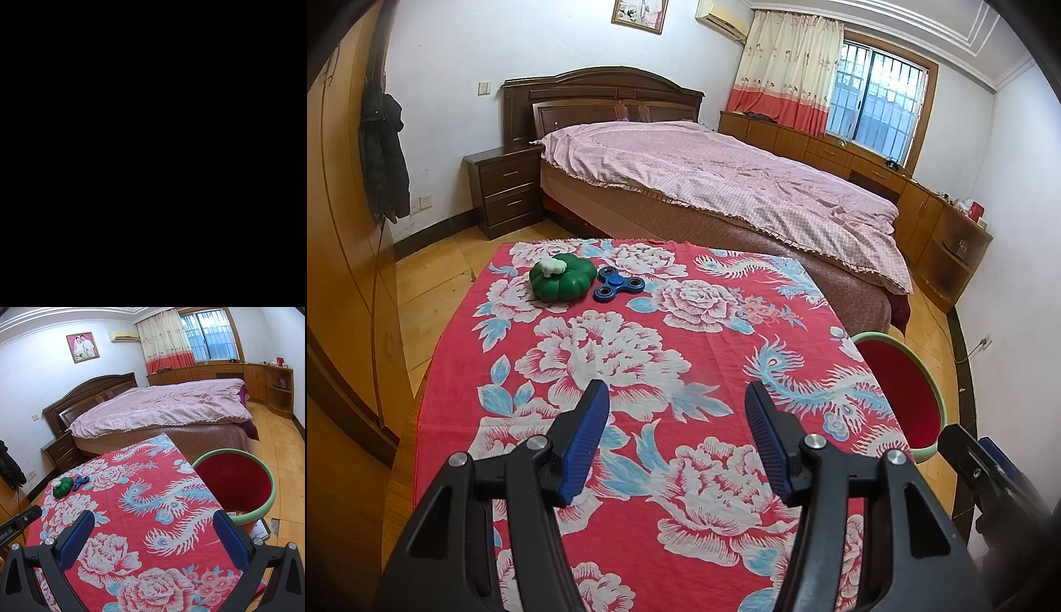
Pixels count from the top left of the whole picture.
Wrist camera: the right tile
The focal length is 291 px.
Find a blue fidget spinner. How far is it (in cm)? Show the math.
Position in the image: (619, 283)
Opposite edges: (601, 282), (641, 292)
Size in pixels = √((641 - 601)² + (292 - 282)²) = 41 px
Real size ≈ 5.8 cm
Depth = focal length · real size / size in pixels = 291 · 5.8 / 41 = 41.2 cm
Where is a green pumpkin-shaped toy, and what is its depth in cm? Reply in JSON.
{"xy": [561, 278], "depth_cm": 35.0}
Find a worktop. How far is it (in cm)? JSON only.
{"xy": [707, 339], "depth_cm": 34.3}
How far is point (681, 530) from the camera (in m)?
0.179
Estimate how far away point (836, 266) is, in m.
0.773
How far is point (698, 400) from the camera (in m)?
0.277
